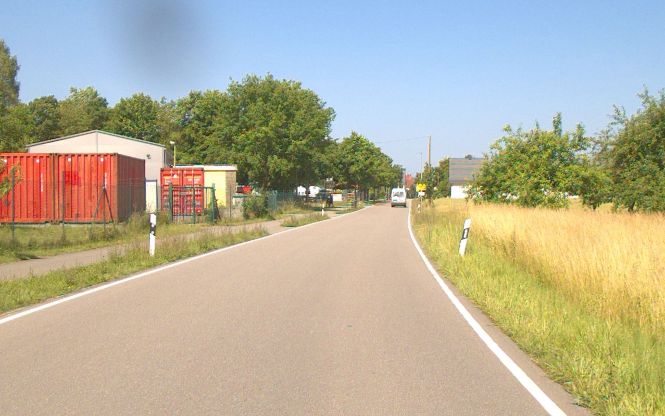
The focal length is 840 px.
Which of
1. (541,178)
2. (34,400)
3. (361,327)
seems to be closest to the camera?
(34,400)

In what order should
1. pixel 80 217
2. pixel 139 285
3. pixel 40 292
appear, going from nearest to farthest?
1. pixel 40 292
2. pixel 139 285
3. pixel 80 217

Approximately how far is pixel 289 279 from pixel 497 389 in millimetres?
9168

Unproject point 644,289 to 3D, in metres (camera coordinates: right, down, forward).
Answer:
(4.07, 1.00, 11.06)

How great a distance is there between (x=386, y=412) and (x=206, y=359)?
2.35 meters

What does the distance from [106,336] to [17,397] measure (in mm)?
2757

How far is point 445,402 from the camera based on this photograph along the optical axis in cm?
632

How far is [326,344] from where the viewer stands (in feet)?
28.3

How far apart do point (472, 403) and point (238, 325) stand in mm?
4221

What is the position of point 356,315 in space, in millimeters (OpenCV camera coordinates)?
(313, 1313, 10842)

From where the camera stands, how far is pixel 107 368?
7397 millimetres

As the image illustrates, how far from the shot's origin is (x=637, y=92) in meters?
45.8

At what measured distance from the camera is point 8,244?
20421 mm

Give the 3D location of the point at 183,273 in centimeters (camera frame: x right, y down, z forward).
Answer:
(-292, 123, 1642)

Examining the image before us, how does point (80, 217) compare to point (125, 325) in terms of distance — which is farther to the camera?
point (80, 217)

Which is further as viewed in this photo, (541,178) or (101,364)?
(541,178)

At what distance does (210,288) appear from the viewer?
13965 millimetres

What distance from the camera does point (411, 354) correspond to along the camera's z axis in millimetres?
8193

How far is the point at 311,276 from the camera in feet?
53.4

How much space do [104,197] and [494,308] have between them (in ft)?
78.3

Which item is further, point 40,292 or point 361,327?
point 40,292

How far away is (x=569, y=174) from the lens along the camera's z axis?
1630 inches

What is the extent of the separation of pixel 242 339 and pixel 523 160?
1381 inches
